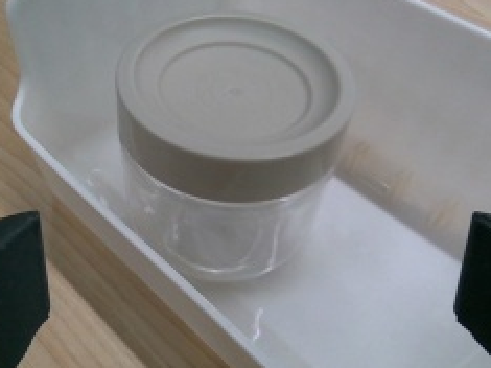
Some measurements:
<question>Can the hand, opened 4 inches, get around the round container?</question>
<answer>Yes</answer>
<question>What's your best estimate of how long the round container is? No need to be exact.</question>
<answer>I'd guess 4 inches.</answer>
<question>Which is nearer to the camera, would you say: the white tray at [489, 132] or the round container?</question>
<answer>The round container is nearer.</answer>
